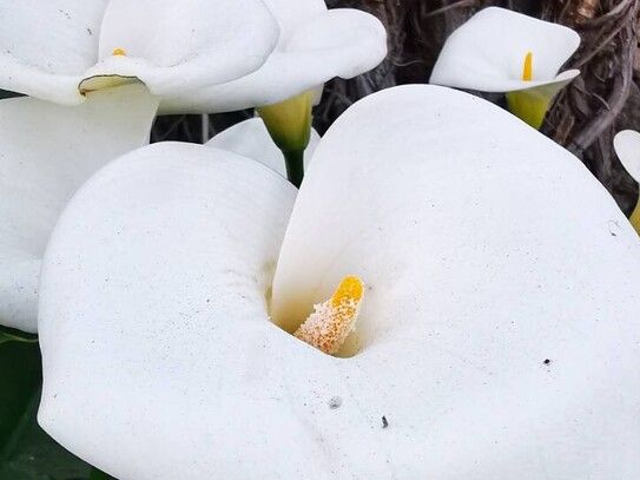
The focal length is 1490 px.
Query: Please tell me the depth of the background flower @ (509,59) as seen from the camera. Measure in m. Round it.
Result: 0.59 meters
